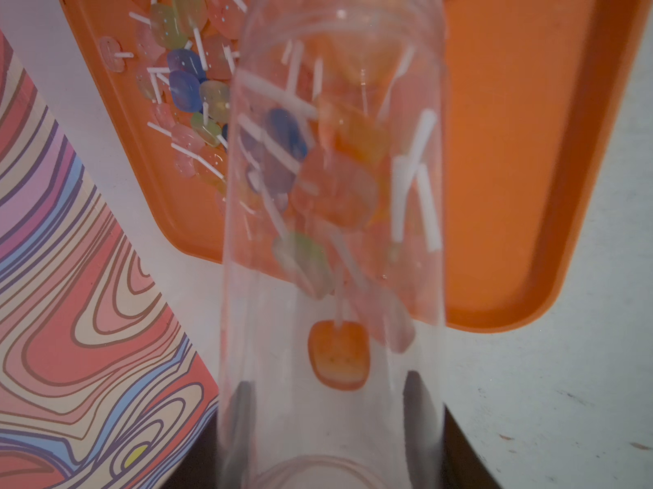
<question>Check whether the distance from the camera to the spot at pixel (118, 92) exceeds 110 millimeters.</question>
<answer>yes</answer>
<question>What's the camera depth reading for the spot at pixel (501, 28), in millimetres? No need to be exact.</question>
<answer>97 millimeters</answer>
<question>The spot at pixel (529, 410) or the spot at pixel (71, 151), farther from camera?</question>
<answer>the spot at pixel (71, 151)</answer>
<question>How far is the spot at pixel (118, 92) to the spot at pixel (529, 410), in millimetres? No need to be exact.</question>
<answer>365 millimeters</answer>
